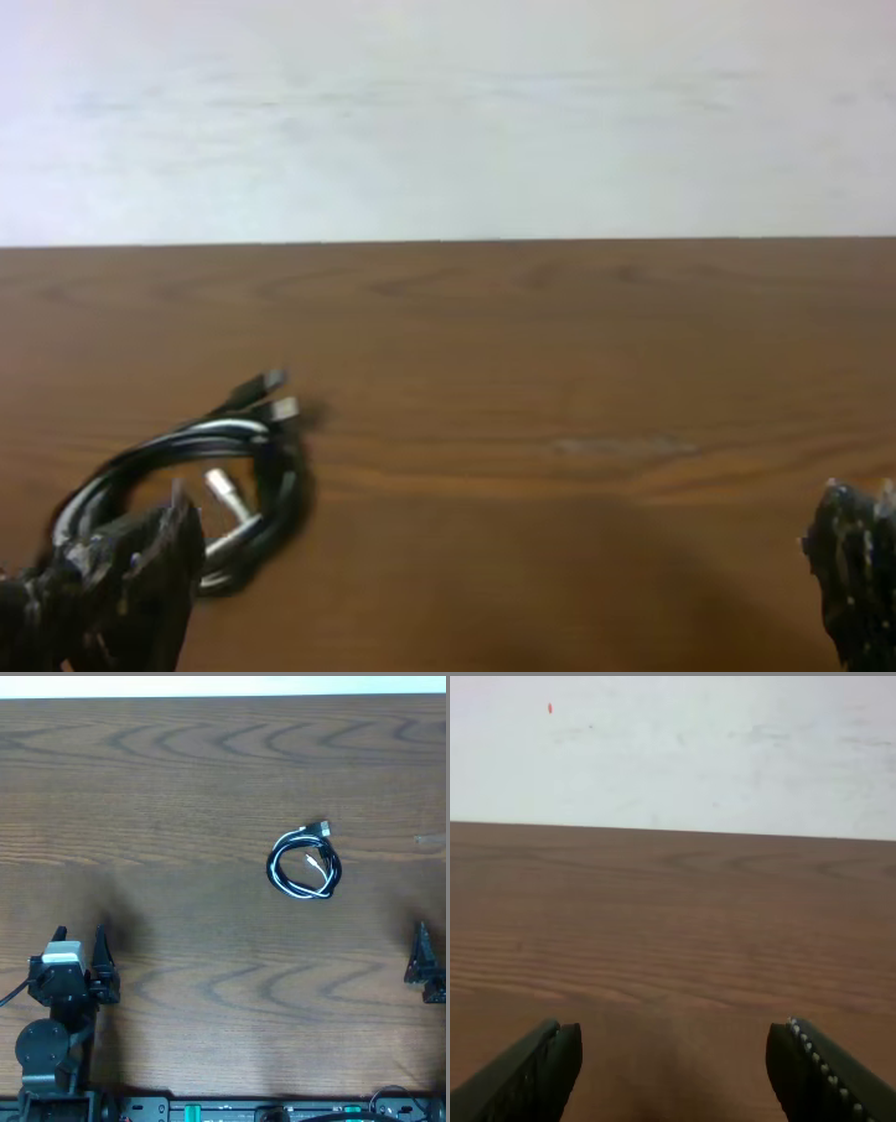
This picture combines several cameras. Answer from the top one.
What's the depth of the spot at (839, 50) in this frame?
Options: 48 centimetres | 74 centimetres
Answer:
48 centimetres
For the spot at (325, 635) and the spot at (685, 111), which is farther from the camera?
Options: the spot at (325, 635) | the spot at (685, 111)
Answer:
the spot at (685, 111)
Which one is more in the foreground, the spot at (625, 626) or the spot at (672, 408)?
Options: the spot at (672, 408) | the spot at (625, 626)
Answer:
the spot at (625, 626)
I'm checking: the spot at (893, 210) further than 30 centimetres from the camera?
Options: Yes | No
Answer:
Yes
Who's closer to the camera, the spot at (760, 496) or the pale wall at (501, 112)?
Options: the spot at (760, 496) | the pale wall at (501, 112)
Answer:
the spot at (760, 496)
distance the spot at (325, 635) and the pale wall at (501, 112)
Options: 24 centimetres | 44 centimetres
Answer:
44 centimetres
